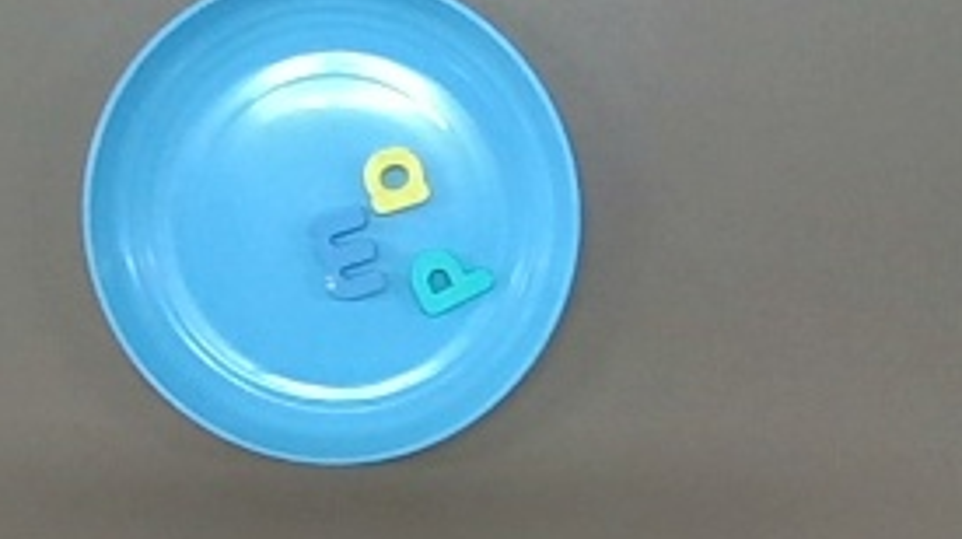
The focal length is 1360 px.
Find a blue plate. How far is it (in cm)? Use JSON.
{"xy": [334, 173], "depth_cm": 55.6}
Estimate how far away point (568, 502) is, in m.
0.588
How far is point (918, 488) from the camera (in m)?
0.590
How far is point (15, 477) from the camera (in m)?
0.583
